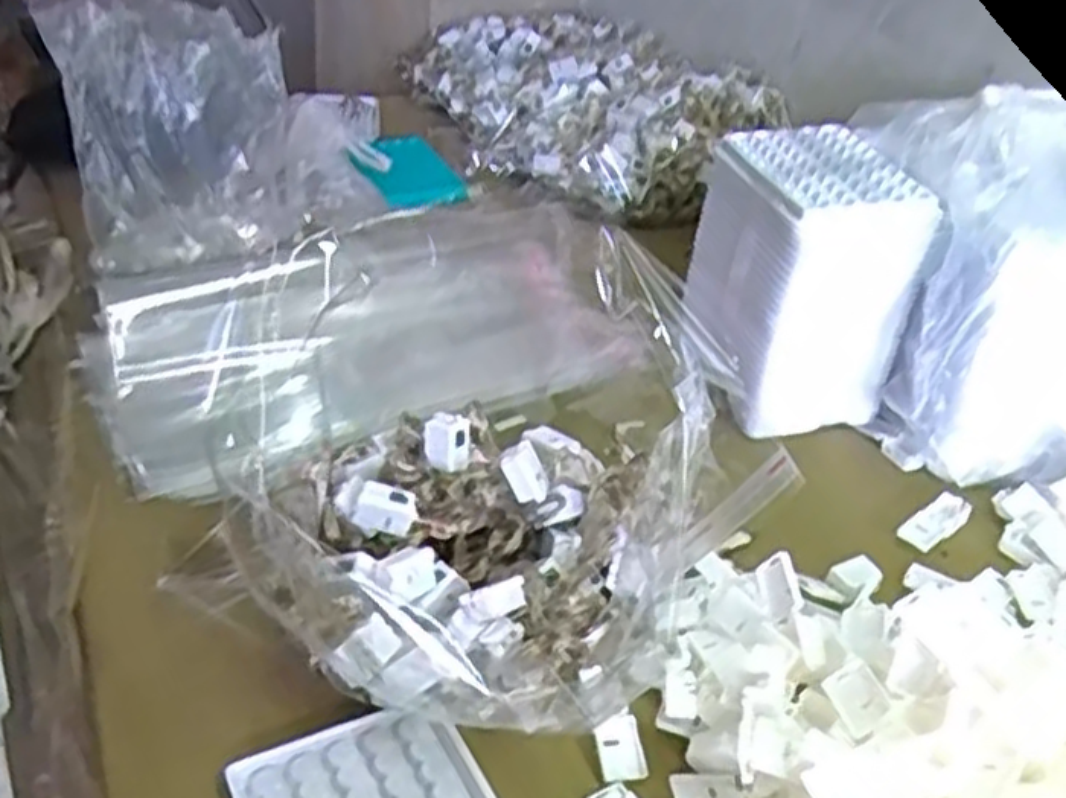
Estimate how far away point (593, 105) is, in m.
0.968
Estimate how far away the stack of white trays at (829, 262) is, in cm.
66.1
